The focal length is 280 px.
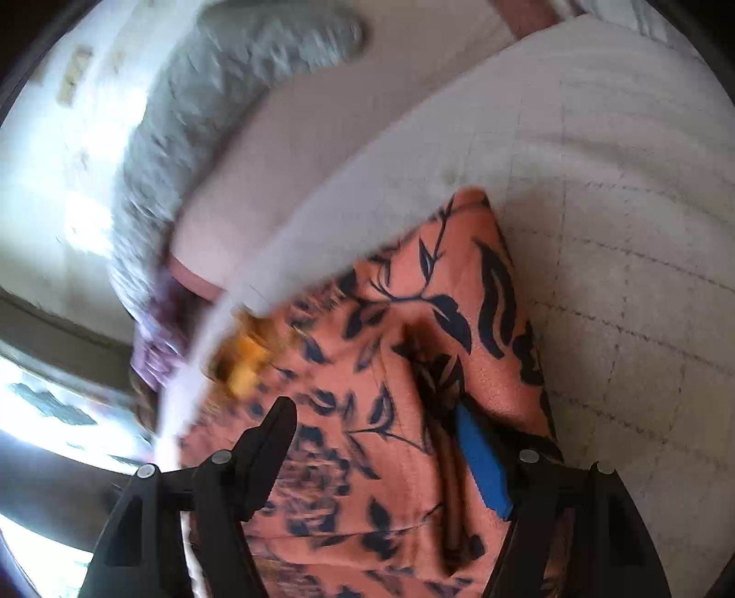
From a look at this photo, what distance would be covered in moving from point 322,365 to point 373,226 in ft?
0.420

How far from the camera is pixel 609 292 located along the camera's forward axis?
0.091 metres

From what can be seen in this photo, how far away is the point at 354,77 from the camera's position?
0.228 metres

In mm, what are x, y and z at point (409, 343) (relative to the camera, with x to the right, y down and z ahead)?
(15, 10, 113)

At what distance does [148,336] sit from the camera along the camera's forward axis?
47.1cm

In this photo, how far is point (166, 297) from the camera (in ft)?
1.657

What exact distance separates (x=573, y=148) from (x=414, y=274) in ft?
0.440

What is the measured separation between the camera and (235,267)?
1.448 feet

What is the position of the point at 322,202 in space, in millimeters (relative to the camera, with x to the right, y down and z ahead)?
(-59, -138, 313)

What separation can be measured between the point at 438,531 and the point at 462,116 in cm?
28.8

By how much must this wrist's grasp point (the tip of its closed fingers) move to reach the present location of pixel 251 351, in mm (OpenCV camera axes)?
(-103, -9, 94)

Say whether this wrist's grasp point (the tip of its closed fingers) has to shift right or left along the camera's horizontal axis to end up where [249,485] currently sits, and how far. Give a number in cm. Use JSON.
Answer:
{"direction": "left", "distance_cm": 3.5}

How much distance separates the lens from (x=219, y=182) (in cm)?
31.6

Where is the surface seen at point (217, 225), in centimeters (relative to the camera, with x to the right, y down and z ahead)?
(-24.0, -14.4, 37.4)

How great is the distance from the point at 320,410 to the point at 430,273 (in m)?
0.090

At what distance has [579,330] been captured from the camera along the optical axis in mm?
96

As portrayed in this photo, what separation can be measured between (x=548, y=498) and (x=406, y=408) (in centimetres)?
6.3

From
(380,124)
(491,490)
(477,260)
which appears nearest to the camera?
(491,490)

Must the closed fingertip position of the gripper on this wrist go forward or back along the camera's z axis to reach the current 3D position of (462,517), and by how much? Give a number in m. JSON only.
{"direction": "back", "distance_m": 0.047}

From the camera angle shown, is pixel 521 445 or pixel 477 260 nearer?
pixel 521 445

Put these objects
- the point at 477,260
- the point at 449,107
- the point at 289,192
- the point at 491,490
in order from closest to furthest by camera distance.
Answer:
the point at 491,490
the point at 477,260
the point at 449,107
the point at 289,192

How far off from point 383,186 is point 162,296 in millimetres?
538

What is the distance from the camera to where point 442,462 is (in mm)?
94

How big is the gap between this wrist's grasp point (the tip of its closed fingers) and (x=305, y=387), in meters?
0.049

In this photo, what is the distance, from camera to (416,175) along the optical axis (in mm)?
210

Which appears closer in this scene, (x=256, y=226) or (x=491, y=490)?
(x=491, y=490)

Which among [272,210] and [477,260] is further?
[272,210]
